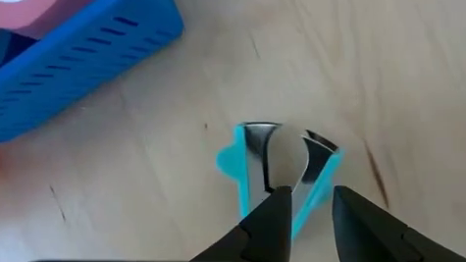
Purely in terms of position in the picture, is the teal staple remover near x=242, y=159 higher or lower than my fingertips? Higher.
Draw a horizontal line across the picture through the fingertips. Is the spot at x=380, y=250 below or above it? Below.
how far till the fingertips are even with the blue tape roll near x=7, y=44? 5.6 cm.
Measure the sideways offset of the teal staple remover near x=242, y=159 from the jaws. Left by 2.7 cm.
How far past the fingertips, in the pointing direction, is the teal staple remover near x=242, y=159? 3.1 cm.
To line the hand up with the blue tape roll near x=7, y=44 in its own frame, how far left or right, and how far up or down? Left by 13.7 cm, up by 4.9 cm.
